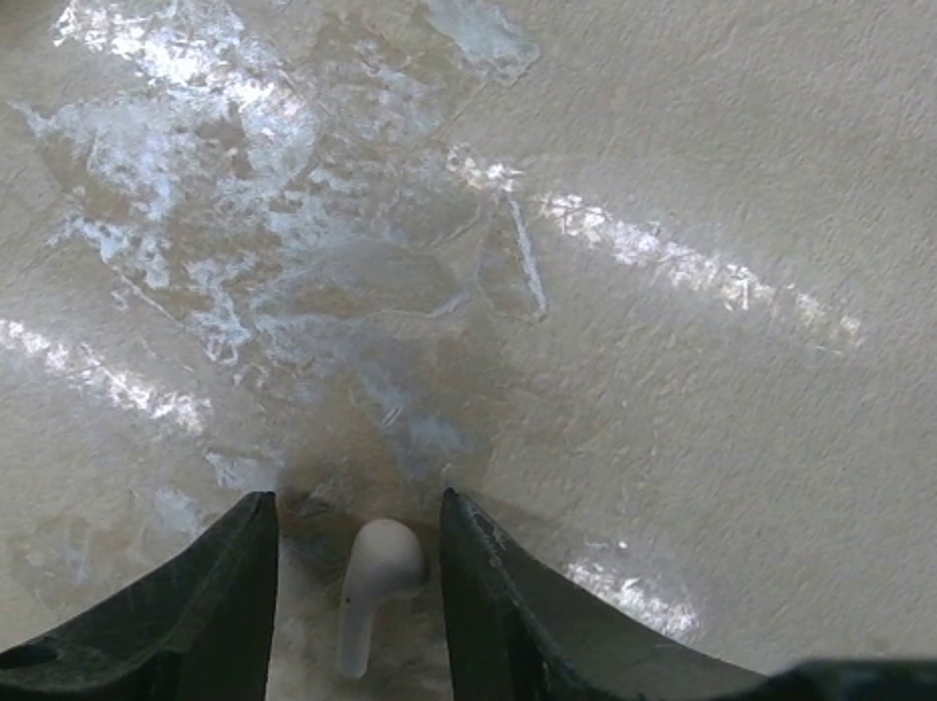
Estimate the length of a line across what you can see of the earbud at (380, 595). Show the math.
Real span ≈ 3.1 cm
Opposite edges: (357, 677), (401, 522)
Span in the image = √((401 - 357)² + (677 - 522)²) = 161 px
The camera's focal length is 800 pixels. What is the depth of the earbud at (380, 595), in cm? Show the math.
Depth = focal length · real span / span in the image = 800 · 3.1 / 161 = 15.4 cm
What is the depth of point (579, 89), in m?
0.135
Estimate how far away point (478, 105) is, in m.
0.138
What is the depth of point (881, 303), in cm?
13.7
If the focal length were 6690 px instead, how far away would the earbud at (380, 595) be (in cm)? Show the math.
Depth = focal length · real span / span in the image = 6690 · 3.1 / 161 = 128.8 cm
